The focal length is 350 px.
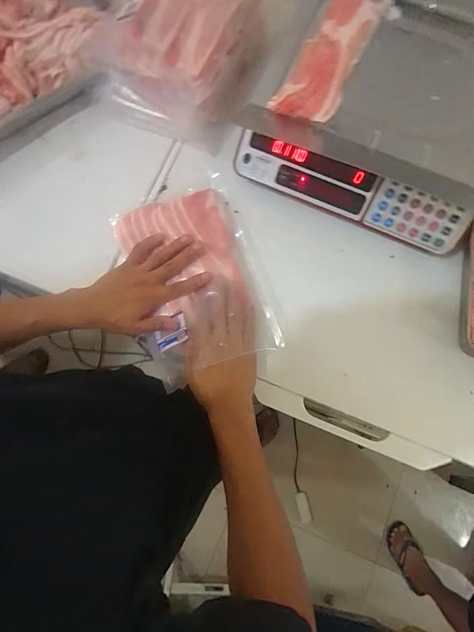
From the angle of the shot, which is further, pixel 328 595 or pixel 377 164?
pixel 328 595

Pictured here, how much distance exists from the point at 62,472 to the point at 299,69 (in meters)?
0.631

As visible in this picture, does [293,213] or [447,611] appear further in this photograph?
[447,611]

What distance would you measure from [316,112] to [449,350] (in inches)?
15.52

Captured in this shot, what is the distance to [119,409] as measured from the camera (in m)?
0.506

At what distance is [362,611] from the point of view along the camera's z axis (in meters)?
1.313

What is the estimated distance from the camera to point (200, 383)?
0.466m

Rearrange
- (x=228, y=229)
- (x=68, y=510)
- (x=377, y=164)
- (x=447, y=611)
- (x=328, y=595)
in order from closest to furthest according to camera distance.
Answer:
(x=68, y=510)
(x=377, y=164)
(x=228, y=229)
(x=447, y=611)
(x=328, y=595)

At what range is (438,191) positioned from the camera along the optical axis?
47.3 cm

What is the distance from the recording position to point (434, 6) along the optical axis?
49.8 cm

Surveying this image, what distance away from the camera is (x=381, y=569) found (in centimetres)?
132.6

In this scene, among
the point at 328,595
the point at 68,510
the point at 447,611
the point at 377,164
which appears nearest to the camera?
the point at 68,510

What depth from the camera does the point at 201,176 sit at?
0.559m

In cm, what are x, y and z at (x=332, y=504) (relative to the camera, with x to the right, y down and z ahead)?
(39.4, 77.5, 142.2)

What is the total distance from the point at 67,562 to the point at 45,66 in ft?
2.353

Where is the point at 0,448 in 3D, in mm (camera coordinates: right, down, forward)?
(-302, 169, 442)

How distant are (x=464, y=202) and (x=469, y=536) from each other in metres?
1.501

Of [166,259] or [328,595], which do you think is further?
[328,595]

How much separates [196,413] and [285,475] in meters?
1.085

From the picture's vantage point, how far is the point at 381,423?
50.7 cm

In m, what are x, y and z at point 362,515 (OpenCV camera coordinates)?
(0.515, 0.820, 1.420)

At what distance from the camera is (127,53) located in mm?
515

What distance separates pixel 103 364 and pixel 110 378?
0.023 metres
